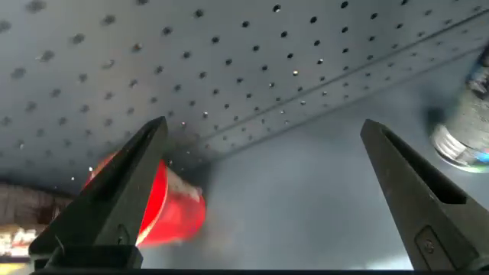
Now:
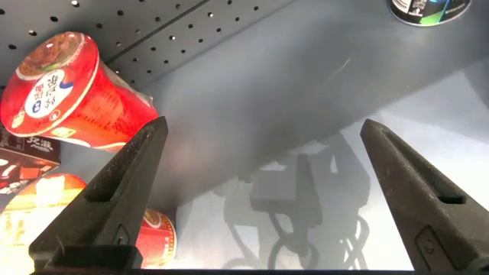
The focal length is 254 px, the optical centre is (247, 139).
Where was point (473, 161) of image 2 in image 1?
out of view
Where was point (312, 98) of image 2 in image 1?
[355, 214]
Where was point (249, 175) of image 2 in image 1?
out of view
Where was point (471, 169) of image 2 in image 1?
out of view
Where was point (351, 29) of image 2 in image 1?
hidden
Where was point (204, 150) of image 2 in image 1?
[244, 246]
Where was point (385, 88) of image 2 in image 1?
hidden
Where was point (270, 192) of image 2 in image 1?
out of view
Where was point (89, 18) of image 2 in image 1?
hidden
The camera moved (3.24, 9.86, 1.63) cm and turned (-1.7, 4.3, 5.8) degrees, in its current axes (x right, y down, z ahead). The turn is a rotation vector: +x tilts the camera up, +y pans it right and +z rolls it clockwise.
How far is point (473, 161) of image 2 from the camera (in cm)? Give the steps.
Same point in image 1: out of view, so can't triangulate
Depth by eye ≈ 19.6 cm
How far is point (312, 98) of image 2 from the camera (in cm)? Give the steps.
Same point in image 1: (355, 214)
Lens distortion: small
With the camera's turn undone = (355, 214) rotated by (1.7, -4.3, -5.8) degrees = (339, 194)
Disparity in y = 194 - 98 = 96 px
Pixels from centre = 194 - 139 = 55 px
Depth = (focal length · move down - pixels from centre · move ahead) / disparity = (254 · 9.86 - 55 · 1.63) / 96 = (2504.44 - 89.65) / 96 = 2414.79 / 96 = 25.2 cm
